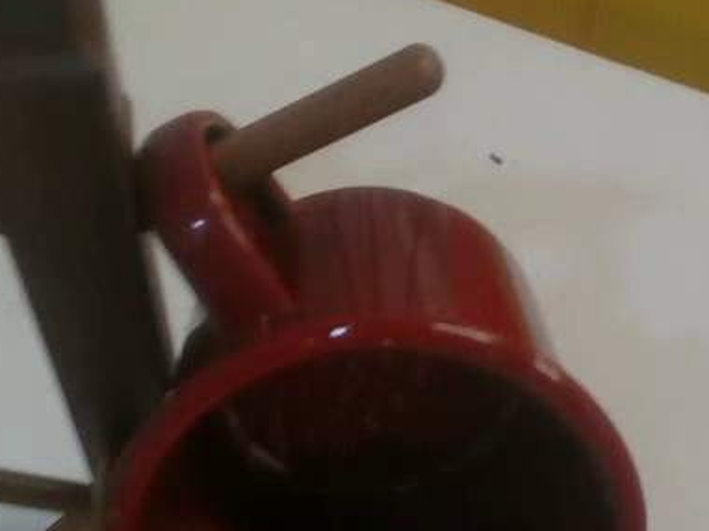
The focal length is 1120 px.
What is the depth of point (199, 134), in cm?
20.8
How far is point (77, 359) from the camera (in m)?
0.231
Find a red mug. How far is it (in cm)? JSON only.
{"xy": [370, 387], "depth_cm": 27.6}
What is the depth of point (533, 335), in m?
0.205
